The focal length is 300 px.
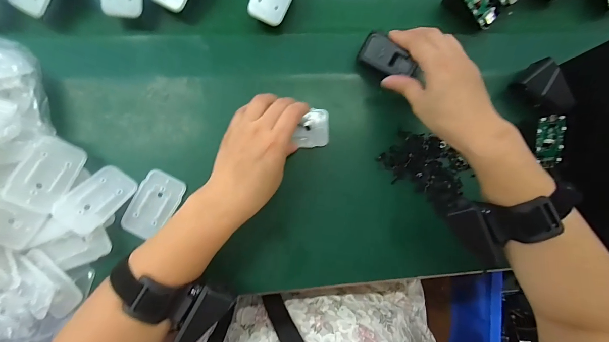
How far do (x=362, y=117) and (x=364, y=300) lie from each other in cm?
23.8

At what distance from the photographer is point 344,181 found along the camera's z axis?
1.144 feet

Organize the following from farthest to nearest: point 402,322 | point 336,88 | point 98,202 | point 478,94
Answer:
point 402,322
point 336,88
point 98,202
point 478,94

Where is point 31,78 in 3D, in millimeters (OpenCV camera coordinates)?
(-272, -92, 296)

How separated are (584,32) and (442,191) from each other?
299 millimetres

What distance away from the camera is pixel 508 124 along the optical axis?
255 mm

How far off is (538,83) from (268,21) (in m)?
0.319

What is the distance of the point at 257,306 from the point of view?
0.378 metres

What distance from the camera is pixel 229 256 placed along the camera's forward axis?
12.68 inches

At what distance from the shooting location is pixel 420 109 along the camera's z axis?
0.293m

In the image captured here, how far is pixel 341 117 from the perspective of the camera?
0.353 m

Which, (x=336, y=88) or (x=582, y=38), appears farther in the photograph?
(x=582, y=38)

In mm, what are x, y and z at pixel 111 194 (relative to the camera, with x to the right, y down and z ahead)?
(-199, 24, 306)

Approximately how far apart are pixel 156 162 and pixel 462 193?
1.154 ft

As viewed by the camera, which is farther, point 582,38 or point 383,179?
point 582,38

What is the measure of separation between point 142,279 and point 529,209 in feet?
1.081

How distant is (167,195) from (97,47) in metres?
0.192

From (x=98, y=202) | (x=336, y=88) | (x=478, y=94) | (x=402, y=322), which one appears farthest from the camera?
(x=402, y=322)

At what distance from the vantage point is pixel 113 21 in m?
0.347

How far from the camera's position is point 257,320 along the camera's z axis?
360 millimetres

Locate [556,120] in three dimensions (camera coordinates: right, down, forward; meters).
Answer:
(0.290, -0.058, 0.343)

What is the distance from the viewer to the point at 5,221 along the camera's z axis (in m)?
0.275

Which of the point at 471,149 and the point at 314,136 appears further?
the point at 314,136
